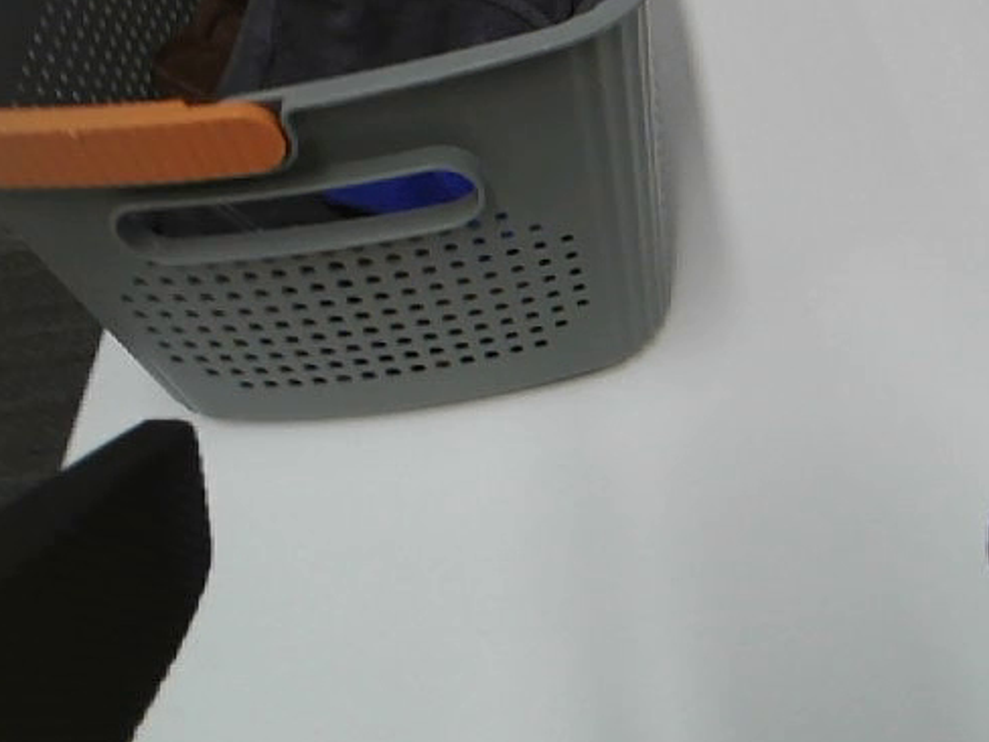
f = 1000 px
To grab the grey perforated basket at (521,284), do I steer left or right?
Pretty sure it's left.

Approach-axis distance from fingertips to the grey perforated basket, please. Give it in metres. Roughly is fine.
0.25 m in the pointing direction.

